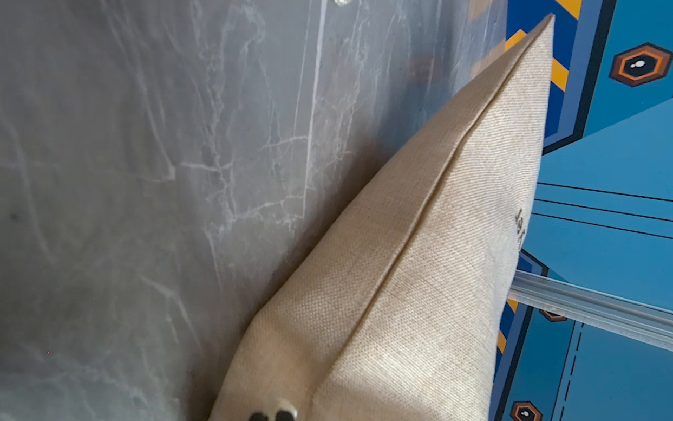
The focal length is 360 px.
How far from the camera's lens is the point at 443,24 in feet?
0.820

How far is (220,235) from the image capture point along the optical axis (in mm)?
116

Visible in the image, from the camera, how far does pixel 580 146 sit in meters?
0.533

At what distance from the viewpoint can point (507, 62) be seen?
0.649 ft

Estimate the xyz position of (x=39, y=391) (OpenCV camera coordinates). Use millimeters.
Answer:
(-71, 41, 75)

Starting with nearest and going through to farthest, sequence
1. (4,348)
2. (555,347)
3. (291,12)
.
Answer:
(4,348) → (291,12) → (555,347)

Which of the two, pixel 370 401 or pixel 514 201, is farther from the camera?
pixel 514 201

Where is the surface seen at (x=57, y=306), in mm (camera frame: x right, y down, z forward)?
(-66, 21, 75)

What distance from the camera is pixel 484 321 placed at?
0.166 metres

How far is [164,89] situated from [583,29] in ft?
1.527

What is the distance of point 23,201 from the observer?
0.066 m

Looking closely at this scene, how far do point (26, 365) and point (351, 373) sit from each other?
0.313ft

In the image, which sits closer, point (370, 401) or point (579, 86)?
point (370, 401)

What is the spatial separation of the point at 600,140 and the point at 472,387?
46.8 centimetres

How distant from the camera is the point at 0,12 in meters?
0.058

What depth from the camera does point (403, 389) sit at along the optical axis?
5.36 inches

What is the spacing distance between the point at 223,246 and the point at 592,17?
0.451 meters

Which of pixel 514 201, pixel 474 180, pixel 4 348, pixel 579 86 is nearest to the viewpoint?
pixel 4 348

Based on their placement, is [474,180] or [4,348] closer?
[4,348]

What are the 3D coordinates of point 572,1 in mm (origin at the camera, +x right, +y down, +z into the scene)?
(224, -190, 410)

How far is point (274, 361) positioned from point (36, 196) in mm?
89

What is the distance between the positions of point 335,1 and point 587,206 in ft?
1.929

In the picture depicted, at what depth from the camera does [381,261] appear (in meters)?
0.145
